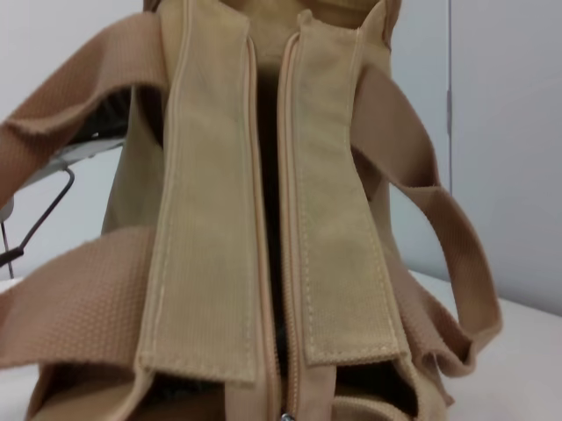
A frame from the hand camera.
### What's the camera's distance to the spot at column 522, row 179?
19.7 inches.

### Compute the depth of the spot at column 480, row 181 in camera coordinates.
21.3 inches.

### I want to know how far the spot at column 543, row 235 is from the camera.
19.6 inches.

